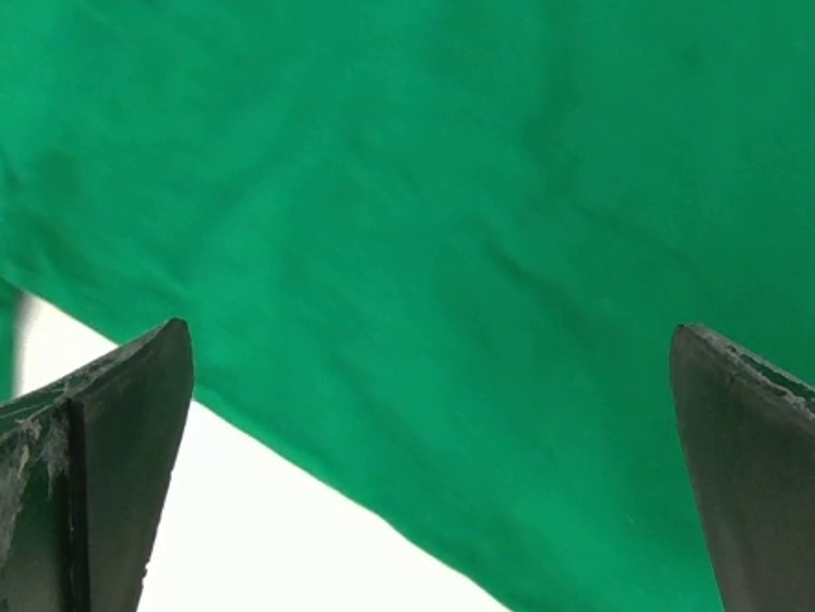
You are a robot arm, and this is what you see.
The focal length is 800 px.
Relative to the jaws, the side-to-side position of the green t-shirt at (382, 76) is 0.6 in to the left.
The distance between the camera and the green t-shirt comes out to 9.1 in.
